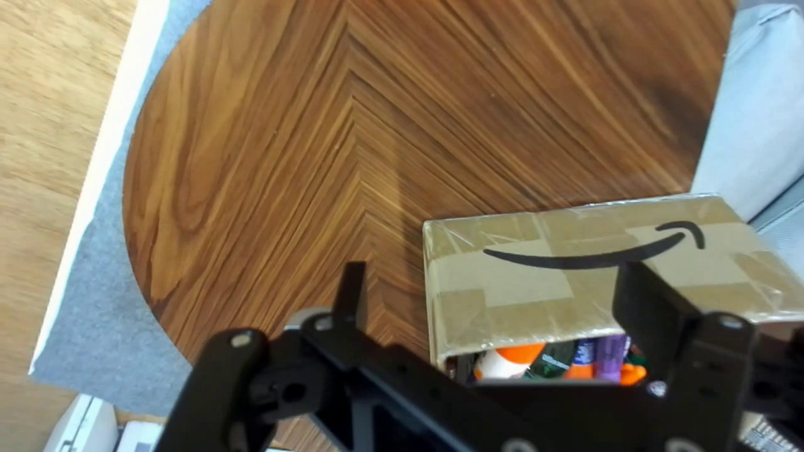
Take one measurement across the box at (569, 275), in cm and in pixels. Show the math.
Actual size ≈ 19.5 cm
Endpoints: (425, 293), (773, 252)
Apparent size = √((773 − 425)² + (293 − 252)²) = 350 px
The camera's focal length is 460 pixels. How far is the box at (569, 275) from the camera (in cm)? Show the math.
Distance = focal length × actual size ÷ apparent size = 460 × 19.5 ÷ 350 = 25.6 cm
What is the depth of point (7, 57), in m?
1.048
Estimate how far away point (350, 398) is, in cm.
9.8
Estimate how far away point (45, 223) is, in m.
1.304
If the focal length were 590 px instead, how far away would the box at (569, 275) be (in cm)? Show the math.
Distance = focal length × actual size ÷ apparent size = 590 × 19.5 ÷ 350 = 32.9 cm
